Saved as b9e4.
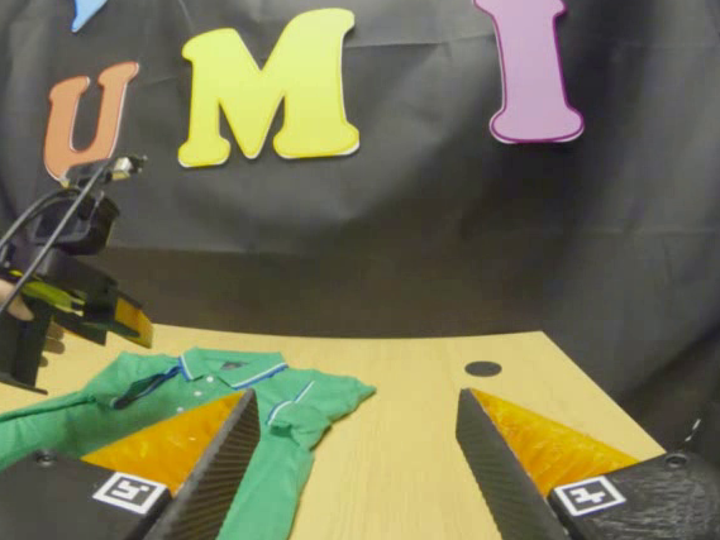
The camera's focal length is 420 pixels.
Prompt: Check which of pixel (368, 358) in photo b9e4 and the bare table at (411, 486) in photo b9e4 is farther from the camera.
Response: Pixel (368, 358) in photo b9e4

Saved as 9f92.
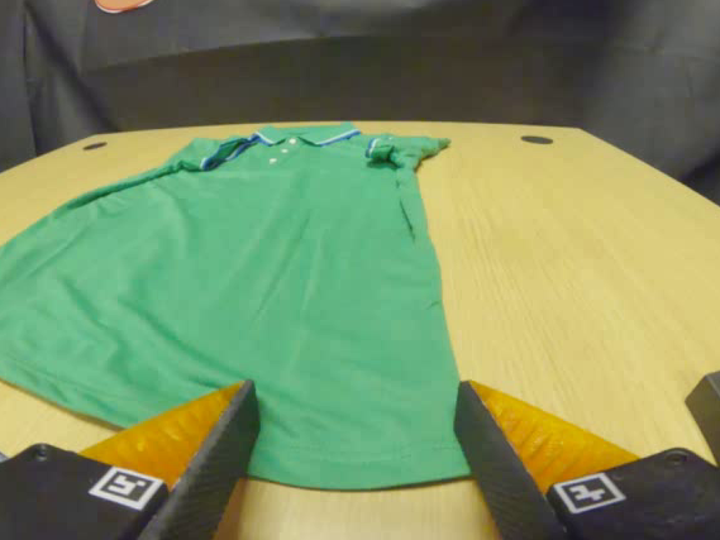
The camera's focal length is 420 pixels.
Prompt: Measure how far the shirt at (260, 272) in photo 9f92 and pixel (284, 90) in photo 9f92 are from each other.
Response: About 57.4 centimetres

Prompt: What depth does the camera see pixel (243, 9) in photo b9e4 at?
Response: About 60.1 centimetres

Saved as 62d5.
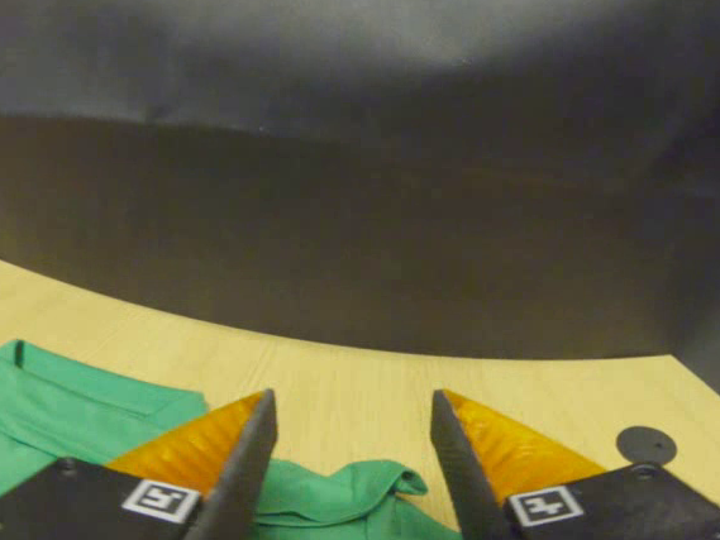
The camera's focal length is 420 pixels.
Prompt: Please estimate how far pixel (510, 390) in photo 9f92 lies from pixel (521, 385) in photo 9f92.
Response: About 0.6 centimetres

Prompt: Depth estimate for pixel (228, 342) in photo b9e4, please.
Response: About 68.1 centimetres

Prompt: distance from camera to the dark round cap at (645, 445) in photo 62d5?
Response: About 20.7 centimetres

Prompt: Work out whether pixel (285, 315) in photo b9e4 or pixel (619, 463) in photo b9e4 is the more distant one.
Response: Pixel (285, 315) in photo b9e4

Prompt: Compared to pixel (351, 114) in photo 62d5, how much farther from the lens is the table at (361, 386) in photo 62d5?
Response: About 6.9 centimetres

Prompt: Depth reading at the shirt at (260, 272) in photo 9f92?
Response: About 26.6 centimetres

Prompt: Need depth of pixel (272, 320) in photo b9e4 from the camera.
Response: About 70.5 centimetres

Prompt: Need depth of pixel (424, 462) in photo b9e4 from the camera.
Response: About 35.4 centimetres

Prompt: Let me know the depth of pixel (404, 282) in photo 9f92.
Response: About 25.0 centimetres

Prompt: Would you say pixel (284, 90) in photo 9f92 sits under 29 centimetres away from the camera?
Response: No

